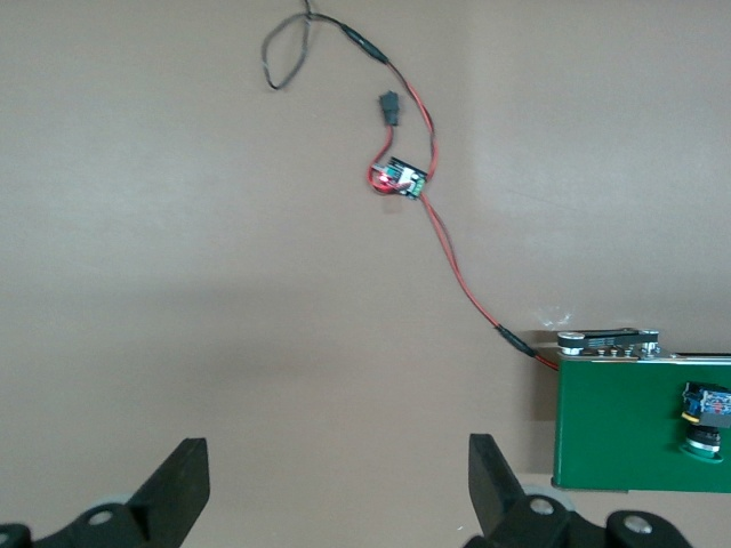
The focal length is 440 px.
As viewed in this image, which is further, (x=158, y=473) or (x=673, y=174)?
(x=673, y=174)

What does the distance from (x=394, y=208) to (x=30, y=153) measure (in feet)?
1.54

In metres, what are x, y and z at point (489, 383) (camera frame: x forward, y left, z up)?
(0.562, -0.153, -0.132)

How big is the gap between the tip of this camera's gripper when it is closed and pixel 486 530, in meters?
0.06

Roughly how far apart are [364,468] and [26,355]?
0.48 metres

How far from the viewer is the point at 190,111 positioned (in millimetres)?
543

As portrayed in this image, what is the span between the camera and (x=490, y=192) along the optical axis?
0.54m

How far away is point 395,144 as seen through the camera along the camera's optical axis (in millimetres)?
535

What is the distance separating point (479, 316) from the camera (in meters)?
0.55

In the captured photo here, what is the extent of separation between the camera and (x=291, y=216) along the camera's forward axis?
0.55 meters

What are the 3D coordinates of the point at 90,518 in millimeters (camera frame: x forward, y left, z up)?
(102, 65, -56)

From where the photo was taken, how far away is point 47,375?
23.26 inches

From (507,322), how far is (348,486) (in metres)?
0.30

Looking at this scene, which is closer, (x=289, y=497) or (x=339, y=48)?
(x=339, y=48)

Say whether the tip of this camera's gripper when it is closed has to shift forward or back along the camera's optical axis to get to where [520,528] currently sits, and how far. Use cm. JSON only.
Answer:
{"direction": "back", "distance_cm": 6.7}

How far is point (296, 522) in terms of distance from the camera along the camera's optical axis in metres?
0.60

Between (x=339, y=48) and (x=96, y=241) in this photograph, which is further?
(x=96, y=241)

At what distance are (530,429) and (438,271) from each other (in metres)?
0.24

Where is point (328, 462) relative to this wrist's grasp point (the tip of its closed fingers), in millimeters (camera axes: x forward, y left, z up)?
(421, 44, -182)

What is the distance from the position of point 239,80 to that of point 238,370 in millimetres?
364

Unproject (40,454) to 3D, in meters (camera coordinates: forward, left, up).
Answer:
(0.604, 0.452, -0.242)

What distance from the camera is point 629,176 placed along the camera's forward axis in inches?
20.66

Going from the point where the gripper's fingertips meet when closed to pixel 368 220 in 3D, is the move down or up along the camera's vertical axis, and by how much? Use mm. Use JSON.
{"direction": "up", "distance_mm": 134}

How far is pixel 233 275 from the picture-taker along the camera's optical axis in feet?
1.85

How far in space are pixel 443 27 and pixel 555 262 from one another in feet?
1.01
